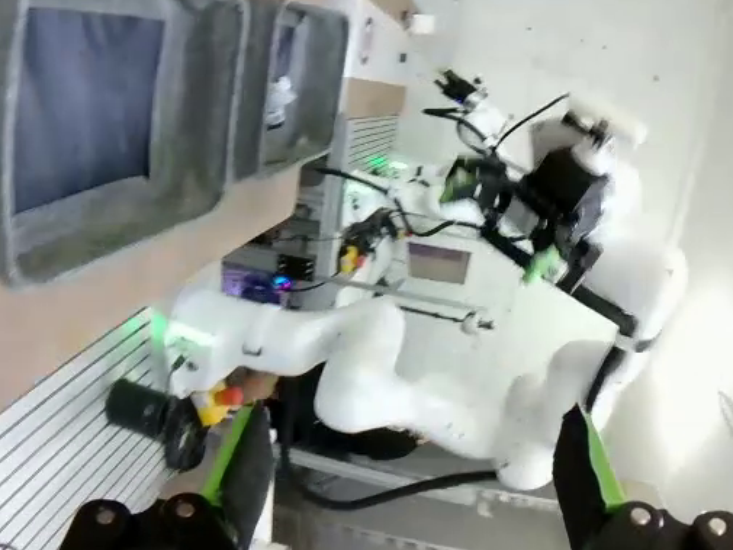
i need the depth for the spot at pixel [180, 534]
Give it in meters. 0.092 meters
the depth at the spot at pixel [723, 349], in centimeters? 223.8 centimeters
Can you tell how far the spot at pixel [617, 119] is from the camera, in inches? 16.6 inches
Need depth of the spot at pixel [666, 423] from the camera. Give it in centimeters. 262.5 centimeters
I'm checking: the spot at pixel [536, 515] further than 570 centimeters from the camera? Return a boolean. False
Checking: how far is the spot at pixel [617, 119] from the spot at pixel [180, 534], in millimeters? 463 millimeters
